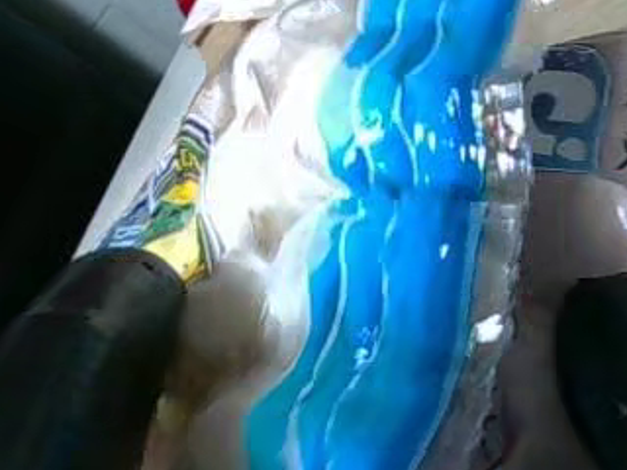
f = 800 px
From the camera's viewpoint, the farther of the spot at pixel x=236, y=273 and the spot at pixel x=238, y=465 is the spot at pixel x=236, y=273.
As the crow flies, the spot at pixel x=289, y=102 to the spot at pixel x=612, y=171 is 4.7 cm.
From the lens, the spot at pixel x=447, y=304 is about 7.9 cm away.
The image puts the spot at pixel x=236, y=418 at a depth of 9.0 cm.
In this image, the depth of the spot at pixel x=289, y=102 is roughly 11.1 cm.
